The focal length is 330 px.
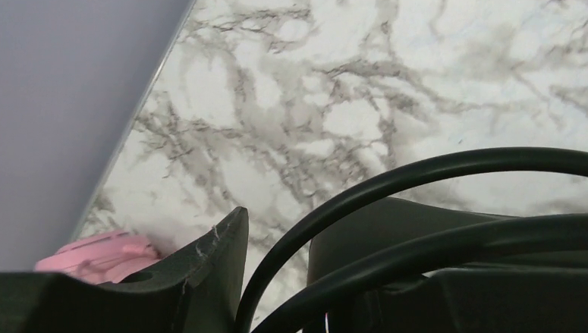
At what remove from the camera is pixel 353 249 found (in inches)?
3.71

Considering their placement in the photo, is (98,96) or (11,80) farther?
(98,96)

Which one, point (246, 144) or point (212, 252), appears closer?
point (212, 252)

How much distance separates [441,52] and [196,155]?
27.5 centimetres

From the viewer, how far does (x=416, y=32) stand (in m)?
0.30

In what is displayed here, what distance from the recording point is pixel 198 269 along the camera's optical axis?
8.1 cm

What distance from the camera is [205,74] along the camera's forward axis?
396 mm

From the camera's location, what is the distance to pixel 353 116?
31.1 cm

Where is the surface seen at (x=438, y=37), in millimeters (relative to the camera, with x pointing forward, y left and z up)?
(292, -130, 116)

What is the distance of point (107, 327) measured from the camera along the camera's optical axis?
0.04m

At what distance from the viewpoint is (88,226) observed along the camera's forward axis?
43.3 centimetres

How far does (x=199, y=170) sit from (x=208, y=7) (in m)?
0.21

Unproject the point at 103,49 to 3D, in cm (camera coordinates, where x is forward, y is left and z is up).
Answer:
(41.3, 23.6, 14.5)

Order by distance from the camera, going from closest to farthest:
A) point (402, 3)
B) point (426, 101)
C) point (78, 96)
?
point (426, 101) < point (402, 3) < point (78, 96)

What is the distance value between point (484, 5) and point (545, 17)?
47 mm

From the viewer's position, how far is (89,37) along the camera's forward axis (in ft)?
1.29

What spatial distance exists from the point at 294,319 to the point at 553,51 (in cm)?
29.9

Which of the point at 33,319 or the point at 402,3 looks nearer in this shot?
the point at 33,319

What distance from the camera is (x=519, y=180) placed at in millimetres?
247

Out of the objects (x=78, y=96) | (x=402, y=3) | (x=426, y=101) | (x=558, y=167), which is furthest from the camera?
(x=78, y=96)

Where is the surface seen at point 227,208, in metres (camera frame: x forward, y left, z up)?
(0.350, 0.070, -0.044)

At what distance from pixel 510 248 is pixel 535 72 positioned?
0.854ft

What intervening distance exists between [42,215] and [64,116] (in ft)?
0.46
